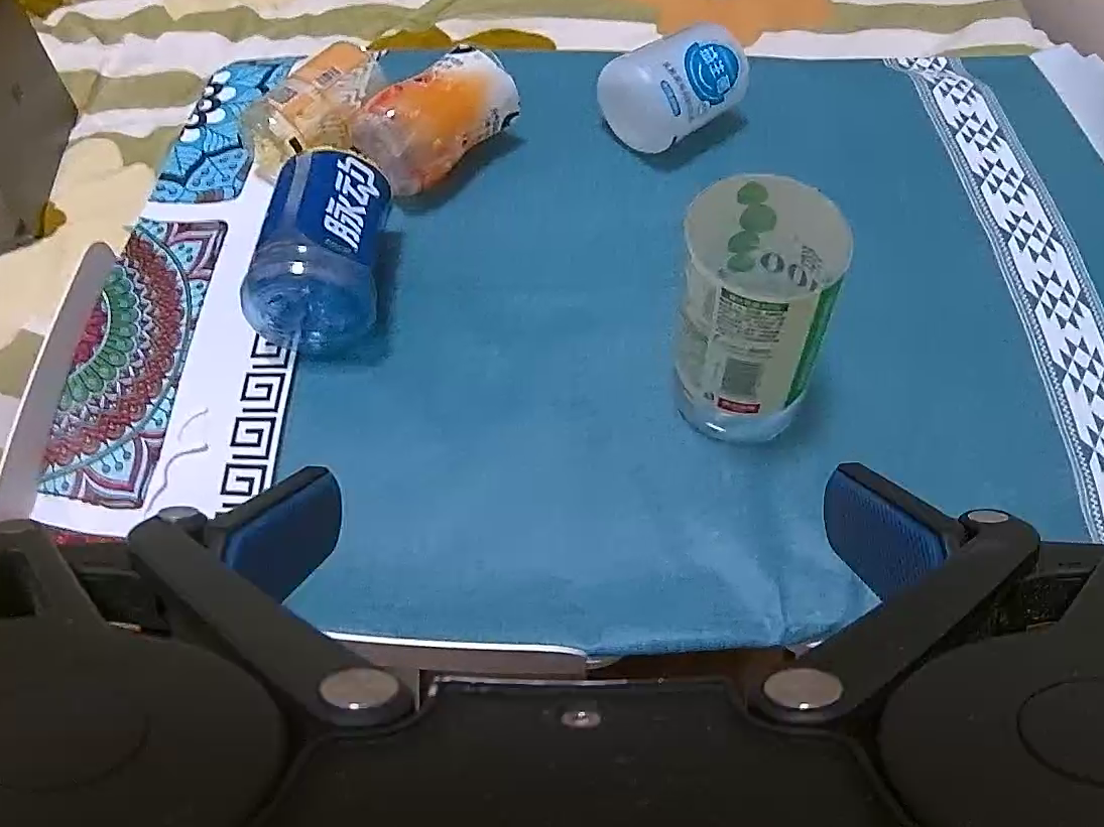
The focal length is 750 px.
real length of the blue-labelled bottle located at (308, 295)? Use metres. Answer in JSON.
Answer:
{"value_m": 0.099}
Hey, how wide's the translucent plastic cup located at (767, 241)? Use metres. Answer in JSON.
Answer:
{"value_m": 0.054}
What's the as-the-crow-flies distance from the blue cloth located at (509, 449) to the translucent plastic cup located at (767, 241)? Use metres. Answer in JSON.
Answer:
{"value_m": 0.143}
